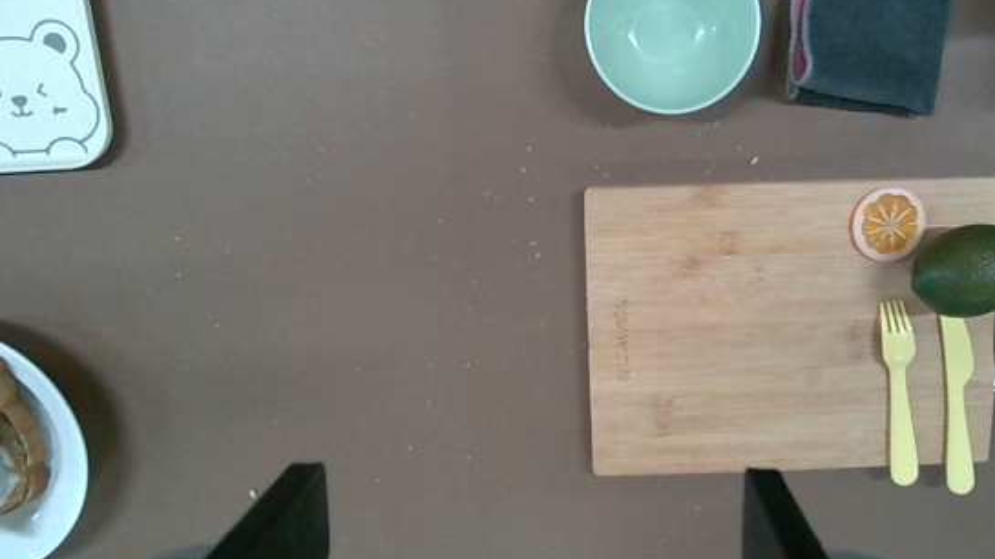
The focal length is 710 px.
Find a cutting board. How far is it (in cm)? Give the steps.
Location: (736, 329)
Opposite edges: (796, 183), (804, 468)
Size in the image = sqrt((804 - 796)**2 + (468 - 183)**2) = 285 px
True size ~ 23.5 cm
Distance from the camera = focal length * true size / size in the image = 710 * 23.5 / 285 = 58.5 cm
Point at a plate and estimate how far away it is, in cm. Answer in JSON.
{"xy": [33, 530], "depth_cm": 58.3}
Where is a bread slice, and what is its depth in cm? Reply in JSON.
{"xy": [22, 442], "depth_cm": 56.3}
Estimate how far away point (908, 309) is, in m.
0.553
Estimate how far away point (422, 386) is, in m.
0.581
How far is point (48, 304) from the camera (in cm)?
56.9
